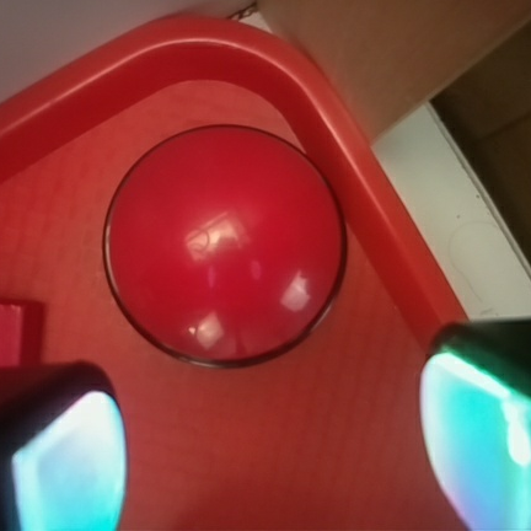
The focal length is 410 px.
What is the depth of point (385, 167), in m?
0.170
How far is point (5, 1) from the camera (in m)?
0.100
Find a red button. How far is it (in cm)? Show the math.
Pixel: (225, 245)
Endpoints: (224, 125), (224, 365)
Size in pixels = 365 - 125 = 240 px
True size ≈ 7.3 cm
Depth = focal length × true size / size in pixels = 410 × 7.3 / 240 = 12.5 cm
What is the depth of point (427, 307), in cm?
14.9
